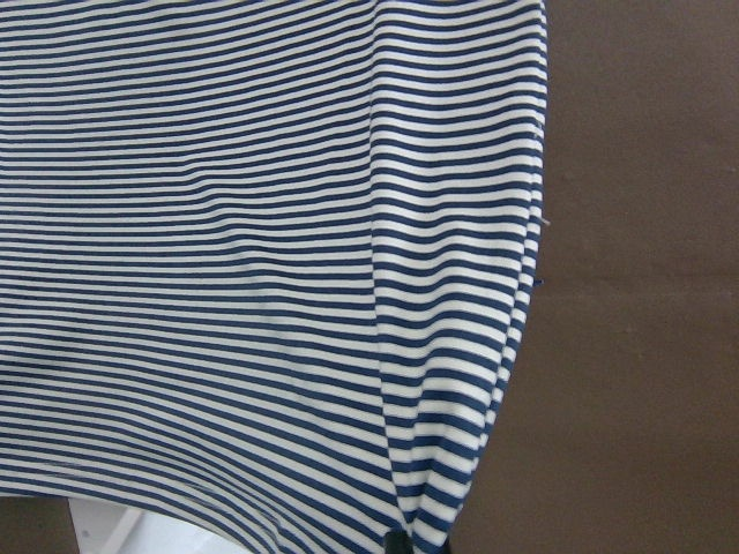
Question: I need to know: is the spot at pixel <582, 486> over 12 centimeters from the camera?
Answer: yes

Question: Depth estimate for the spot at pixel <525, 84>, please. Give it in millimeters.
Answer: 215 millimeters

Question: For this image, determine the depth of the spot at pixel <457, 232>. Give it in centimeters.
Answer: 20 centimeters

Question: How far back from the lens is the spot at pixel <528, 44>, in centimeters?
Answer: 22 centimeters

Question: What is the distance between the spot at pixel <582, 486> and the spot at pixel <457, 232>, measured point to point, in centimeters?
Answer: 19 centimeters

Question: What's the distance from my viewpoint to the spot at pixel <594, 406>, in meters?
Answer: 0.29 meters

